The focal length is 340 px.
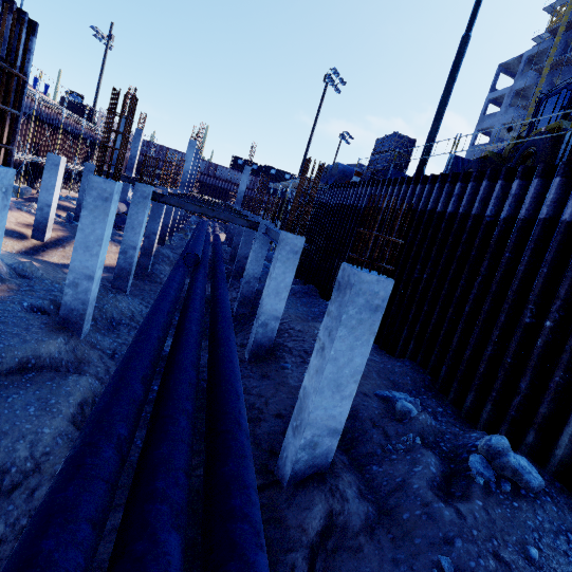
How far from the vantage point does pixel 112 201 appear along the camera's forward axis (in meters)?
8.37

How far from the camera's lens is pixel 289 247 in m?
9.54

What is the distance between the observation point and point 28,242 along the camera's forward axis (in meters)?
16.7

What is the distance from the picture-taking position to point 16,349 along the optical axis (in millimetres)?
7400

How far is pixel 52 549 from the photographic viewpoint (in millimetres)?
3056

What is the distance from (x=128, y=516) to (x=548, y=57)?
51677mm

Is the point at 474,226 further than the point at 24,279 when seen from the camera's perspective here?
No

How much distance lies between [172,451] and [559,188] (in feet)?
27.9

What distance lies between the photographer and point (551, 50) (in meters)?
31.9

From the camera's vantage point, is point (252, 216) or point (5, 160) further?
point (252, 216)

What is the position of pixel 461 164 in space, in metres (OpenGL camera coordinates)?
(8.96, 6.24, -16.60)

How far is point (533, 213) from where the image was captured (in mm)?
7242

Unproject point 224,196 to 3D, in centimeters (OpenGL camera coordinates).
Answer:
(-1020, 1521, -5618)

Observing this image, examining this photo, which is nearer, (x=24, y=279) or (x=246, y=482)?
(x=246, y=482)

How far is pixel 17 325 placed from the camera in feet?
27.3

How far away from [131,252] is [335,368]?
36.5ft

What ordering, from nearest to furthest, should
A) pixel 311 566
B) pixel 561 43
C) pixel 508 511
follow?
1. pixel 311 566
2. pixel 508 511
3. pixel 561 43

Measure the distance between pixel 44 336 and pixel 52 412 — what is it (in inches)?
96.6

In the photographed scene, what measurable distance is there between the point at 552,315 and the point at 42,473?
30.4 ft

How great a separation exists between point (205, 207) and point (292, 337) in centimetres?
648

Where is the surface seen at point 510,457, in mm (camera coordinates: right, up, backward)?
(3624, -2743, -5514)

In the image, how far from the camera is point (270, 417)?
744 centimetres

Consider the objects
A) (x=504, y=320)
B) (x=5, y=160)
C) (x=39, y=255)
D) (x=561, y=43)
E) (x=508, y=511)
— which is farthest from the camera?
(x=561, y=43)
